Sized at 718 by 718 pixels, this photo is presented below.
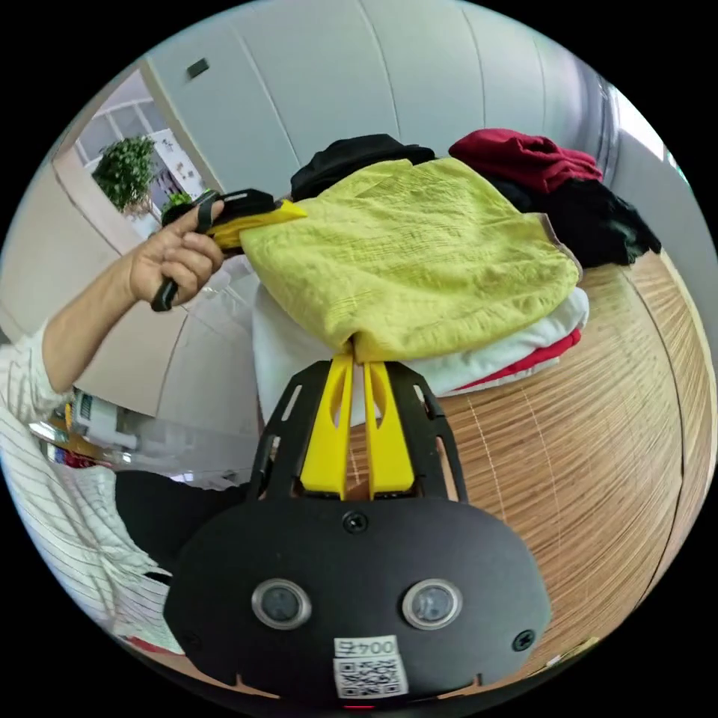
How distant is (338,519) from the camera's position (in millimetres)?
46

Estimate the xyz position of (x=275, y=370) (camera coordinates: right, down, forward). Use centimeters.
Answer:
(-8.5, 0.4, 19.9)

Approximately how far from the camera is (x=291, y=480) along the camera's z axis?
0.198 feet

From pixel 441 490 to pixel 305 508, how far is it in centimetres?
4.2

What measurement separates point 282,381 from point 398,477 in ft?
0.530

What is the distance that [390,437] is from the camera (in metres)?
0.075

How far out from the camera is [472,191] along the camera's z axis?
0.237 meters

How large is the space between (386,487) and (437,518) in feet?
0.066

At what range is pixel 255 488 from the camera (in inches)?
2.29

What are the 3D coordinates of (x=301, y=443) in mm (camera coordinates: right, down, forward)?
(-22, 28, 71)

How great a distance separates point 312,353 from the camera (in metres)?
0.202

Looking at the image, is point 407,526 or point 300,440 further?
point 300,440

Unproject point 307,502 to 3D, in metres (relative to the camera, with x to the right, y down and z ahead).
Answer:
(-0.015, 0.037, 0.049)

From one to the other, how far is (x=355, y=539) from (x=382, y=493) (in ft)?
0.066

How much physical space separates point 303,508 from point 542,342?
0.254m

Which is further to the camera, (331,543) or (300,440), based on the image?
(300,440)

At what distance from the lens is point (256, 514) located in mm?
45

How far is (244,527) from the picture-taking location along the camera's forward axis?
41 mm

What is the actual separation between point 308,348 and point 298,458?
0.490 feet

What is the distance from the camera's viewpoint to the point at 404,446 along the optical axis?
7.1 centimetres
